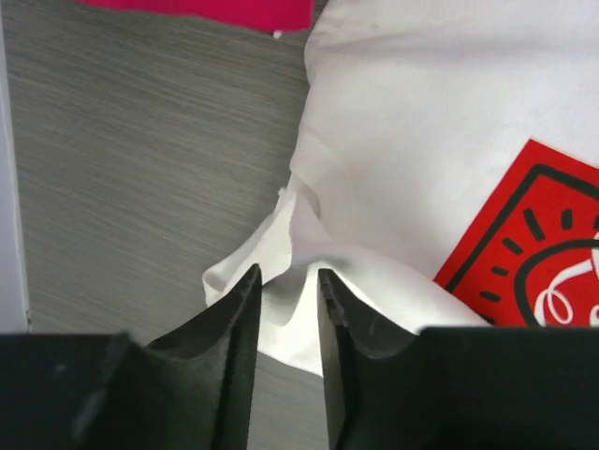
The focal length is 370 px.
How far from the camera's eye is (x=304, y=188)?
0.882 ft

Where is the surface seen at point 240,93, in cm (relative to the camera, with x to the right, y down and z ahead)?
(-4.3, -9.5, 26.1)

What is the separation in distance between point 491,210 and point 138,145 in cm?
27.4

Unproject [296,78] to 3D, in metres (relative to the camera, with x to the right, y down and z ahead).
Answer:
(-0.003, -0.100, 0.247)

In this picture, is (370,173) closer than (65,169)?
Yes

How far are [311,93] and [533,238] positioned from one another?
17.9cm

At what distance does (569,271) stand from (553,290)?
17mm

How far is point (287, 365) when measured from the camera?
13.86 inches

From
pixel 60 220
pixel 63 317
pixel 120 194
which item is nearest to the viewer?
pixel 120 194

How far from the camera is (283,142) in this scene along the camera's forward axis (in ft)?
0.88

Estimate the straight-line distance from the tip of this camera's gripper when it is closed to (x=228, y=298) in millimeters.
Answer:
48

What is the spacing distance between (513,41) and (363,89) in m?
0.09

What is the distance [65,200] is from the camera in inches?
13.65

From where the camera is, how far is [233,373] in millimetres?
74

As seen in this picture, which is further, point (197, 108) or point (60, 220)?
point (60, 220)

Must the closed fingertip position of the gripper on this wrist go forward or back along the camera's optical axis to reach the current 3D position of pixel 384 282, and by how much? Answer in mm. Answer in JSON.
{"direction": "forward", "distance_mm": 79}

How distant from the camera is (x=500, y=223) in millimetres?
247

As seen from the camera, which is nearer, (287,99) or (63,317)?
(287,99)

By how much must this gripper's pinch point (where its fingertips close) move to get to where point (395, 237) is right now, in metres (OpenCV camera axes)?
(0.074, -0.010, 0.122)

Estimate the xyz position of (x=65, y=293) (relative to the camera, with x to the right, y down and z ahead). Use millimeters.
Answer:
(-259, 73, 401)

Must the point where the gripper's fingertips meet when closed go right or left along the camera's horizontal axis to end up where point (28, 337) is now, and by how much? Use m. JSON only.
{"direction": "left", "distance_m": 0.022}

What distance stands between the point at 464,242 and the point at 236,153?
179 mm

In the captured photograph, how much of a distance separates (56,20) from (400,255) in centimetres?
31.8

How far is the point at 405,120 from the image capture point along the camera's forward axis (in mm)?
239

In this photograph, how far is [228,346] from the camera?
7.1cm

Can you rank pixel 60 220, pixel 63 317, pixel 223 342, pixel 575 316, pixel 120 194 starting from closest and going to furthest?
pixel 223 342 < pixel 575 316 < pixel 120 194 < pixel 60 220 < pixel 63 317

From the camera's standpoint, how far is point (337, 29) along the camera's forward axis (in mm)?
227
